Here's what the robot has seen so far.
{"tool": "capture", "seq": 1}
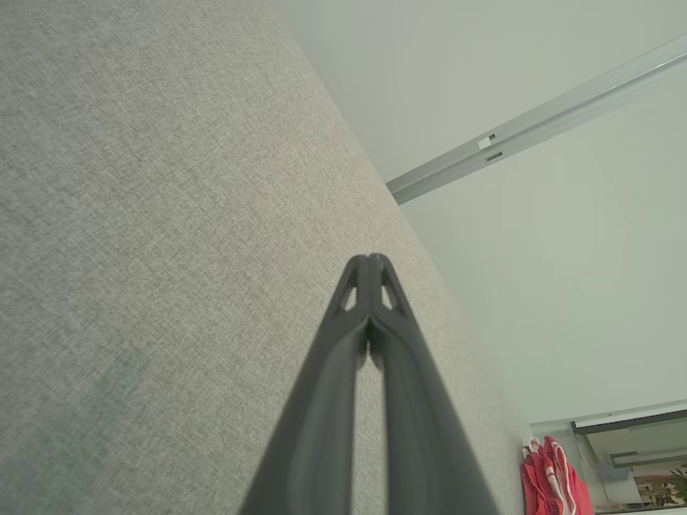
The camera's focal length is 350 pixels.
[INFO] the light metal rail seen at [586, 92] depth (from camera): 557 millimetres
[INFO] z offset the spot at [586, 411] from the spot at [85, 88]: 850 millimetres
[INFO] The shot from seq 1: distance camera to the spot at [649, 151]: 591 millimetres
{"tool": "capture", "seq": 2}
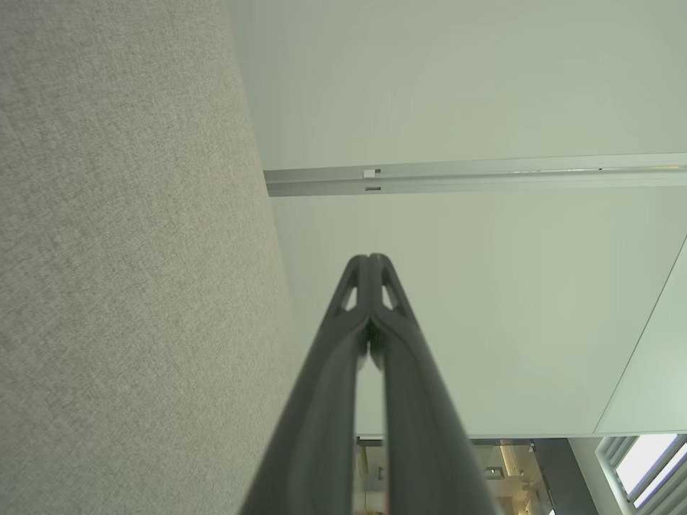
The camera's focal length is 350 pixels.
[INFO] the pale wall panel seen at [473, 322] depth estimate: 914 millimetres
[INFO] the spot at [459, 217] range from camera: 767 millimetres
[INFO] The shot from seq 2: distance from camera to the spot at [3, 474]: 137 millimetres
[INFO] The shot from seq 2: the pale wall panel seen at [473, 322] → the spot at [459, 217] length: 312 millimetres
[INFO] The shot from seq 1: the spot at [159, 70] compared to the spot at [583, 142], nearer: the spot at [159, 70]
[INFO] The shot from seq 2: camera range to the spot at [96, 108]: 175 millimetres
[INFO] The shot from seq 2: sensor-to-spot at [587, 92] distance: 612 millimetres
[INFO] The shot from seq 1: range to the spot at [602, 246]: 719 millimetres
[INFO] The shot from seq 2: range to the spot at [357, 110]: 670 millimetres
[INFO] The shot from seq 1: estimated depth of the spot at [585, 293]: 791 millimetres
